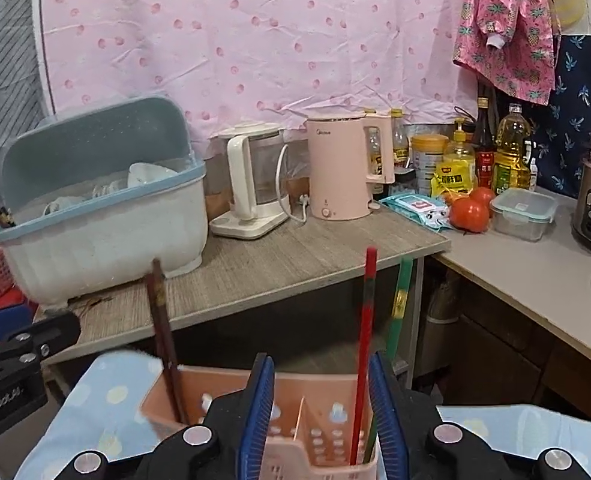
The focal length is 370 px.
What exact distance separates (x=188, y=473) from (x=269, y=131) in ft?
2.418

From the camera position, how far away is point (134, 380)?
0.460 meters

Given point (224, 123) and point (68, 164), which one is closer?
point (68, 164)

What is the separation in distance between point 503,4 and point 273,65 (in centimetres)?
64.2

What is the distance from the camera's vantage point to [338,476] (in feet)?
0.779

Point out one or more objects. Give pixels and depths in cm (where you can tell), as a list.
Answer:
- red chopstick (364, 344)
- green chopstick (394, 332): 23.6 cm
- pink utensil caddy (313, 446)
- blue dish rack (103, 212): 53.3 cm

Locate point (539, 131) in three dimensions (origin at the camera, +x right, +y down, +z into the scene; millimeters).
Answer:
(783, -375, 993)

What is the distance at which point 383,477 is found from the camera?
30.9 centimetres

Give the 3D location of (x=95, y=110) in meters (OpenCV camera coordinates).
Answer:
(-0.373, -0.246, 0.594)

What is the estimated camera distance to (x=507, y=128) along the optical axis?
823 mm

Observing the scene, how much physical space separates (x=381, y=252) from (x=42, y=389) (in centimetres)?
61.3

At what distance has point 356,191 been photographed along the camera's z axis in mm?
808

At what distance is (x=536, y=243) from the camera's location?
2.264 feet

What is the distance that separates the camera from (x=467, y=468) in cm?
5.8

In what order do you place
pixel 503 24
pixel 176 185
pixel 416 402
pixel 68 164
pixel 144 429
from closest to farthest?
pixel 416 402 < pixel 144 429 < pixel 176 185 < pixel 68 164 < pixel 503 24

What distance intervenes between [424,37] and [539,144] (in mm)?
513

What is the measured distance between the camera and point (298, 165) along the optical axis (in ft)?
3.089

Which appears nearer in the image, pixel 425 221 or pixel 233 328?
pixel 425 221
